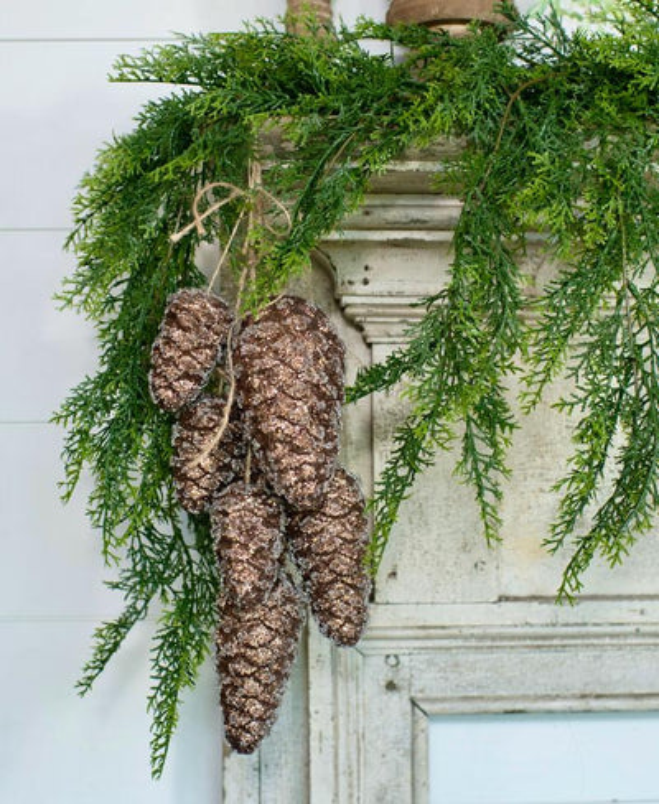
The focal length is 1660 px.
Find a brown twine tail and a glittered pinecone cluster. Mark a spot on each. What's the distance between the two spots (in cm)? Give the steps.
Brown twine tail: pixel (226, 409), depth ≈ 124.7 cm
Glittered pinecone cluster: pixel (266, 488), depth ≈ 126.6 cm
Offset across the image ≈ 6.7 cm
Depth offset = 126.6 − 124.7 = 1.9 cm
Straight-line distance = √(offset across the image² + depth offset²) = √(6.7² + 1.9²) = 7.0 cm
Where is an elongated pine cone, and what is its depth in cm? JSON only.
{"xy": [292, 397], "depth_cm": 122.2}
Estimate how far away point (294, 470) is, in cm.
121.8
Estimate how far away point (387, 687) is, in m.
1.513
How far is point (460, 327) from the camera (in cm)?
122.6
